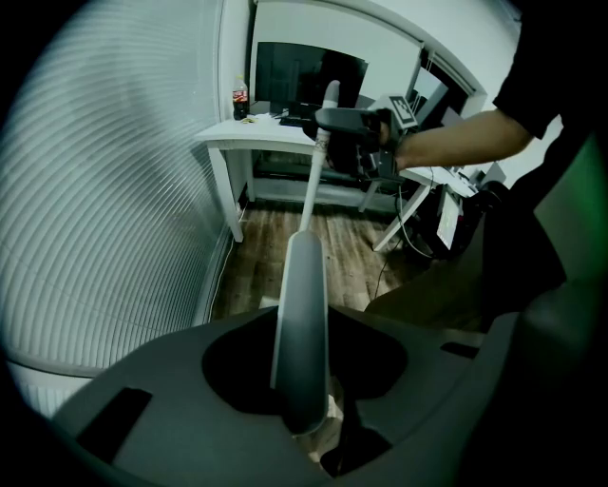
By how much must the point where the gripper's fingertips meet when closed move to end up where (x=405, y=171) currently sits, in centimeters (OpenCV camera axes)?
(49.7, -38.6, 46.1)

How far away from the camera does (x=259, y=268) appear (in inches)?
36.45

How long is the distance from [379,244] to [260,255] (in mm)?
940

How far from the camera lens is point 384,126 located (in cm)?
16.5

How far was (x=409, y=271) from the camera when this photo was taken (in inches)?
42.82

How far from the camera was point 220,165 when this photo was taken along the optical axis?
1.858ft

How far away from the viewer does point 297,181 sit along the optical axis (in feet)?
4.745

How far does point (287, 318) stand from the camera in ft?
0.275

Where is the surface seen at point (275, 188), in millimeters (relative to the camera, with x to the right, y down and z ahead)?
(-251, -502, 1351)

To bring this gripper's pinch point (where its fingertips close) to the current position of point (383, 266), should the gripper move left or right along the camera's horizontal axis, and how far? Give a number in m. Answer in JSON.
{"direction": "right", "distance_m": 0.669}

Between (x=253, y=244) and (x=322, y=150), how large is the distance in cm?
92.9

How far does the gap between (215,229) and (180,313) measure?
0.532 meters

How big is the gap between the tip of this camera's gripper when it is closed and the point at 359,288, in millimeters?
970

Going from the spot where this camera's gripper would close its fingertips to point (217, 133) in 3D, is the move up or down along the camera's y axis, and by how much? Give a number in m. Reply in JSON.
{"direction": "up", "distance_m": 0.475}

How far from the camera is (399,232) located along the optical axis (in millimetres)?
1375

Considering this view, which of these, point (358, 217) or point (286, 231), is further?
point (358, 217)

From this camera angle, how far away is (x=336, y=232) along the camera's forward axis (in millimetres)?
1234

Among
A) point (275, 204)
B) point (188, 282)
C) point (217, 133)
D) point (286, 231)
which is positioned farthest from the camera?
point (275, 204)

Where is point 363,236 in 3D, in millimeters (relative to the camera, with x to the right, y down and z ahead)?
(567, -32, 1253)

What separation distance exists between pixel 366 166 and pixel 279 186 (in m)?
1.266

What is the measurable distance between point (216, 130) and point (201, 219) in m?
0.451

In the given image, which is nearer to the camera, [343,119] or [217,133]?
[343,119]

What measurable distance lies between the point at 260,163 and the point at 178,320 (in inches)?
70.03

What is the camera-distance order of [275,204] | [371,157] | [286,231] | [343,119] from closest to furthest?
[343,119] → [371,157] → [286,231] → [275,204]

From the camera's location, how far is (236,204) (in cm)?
113.1

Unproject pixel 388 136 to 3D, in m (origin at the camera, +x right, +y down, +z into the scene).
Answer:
(0.130, -0.156, 0.169)

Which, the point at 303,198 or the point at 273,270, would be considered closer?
the point at 273,270
